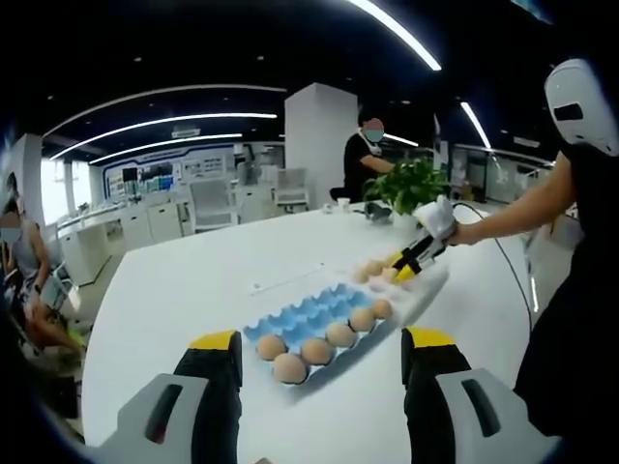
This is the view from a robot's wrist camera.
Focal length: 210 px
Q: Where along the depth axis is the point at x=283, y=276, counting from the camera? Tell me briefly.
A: The depth is 53.6 cm.
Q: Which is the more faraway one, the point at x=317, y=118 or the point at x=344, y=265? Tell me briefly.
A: The point at x=317, y=118 is deeper.
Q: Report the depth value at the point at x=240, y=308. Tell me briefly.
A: Approximately 40.3 cm.
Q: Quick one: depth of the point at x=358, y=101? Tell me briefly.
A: Approximately 364.4 cm.
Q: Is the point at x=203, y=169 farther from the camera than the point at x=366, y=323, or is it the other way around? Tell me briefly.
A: Probably the point at x=203, y=169.
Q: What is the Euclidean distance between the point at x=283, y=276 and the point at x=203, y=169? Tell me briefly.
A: 854.2 cm or so.
